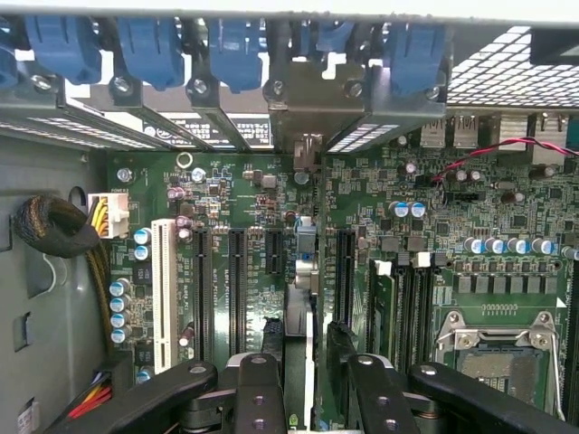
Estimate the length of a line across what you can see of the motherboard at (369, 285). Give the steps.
True size ≈ 26.9 cm
Edges: (115, 294), (571, 279)
Apparent size = √((571 - 115)² + (294 - 279)²) = 456 px
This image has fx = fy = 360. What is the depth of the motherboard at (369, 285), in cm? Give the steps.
Depth = focal length × true size / apparent size = 360 × 26.9 / 456 = 21.2 cm
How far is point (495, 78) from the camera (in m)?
0.12
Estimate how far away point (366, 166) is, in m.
0.20
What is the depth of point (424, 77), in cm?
8.4
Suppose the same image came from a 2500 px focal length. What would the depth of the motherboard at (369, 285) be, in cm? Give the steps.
Depth = focal length × true size / apparent size = 2500 × 26.9 / 456 = 147.5 cm
